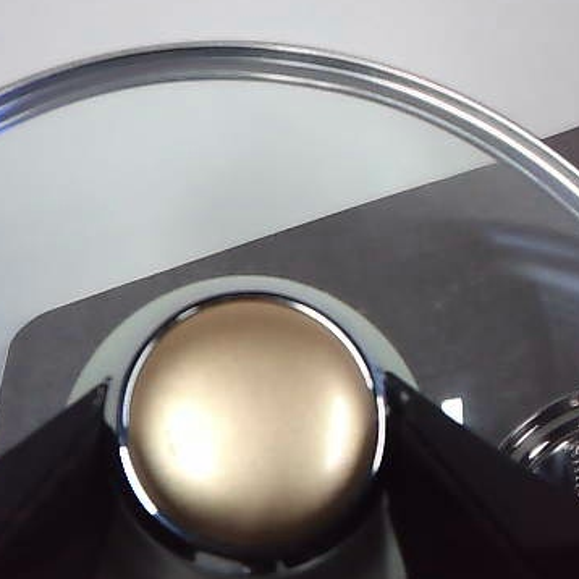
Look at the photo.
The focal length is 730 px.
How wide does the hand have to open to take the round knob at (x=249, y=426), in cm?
~3.7 centimetres

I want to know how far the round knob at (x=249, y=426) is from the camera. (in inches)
~4.0 inches

